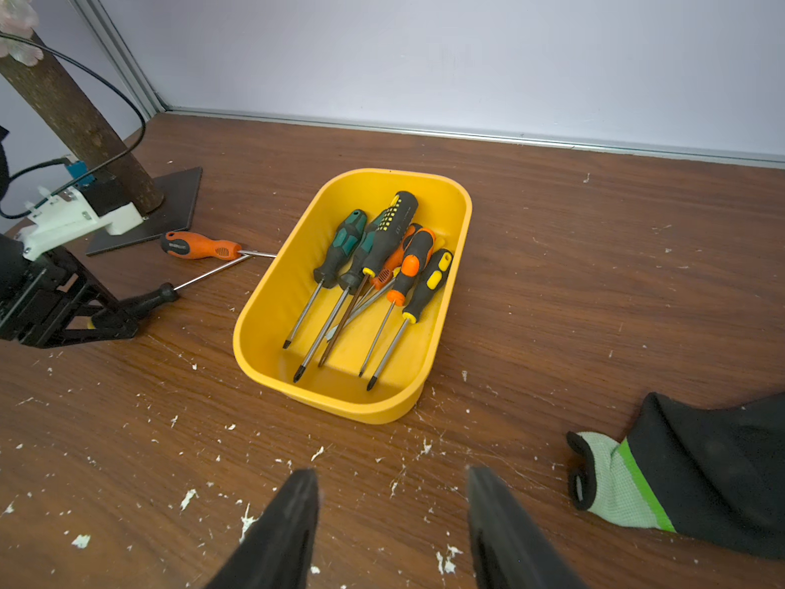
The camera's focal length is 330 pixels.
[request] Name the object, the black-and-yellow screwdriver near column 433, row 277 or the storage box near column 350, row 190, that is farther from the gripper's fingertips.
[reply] storage box
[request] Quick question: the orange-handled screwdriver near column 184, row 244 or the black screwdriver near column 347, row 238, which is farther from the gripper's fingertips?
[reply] orange-handled screwdriver
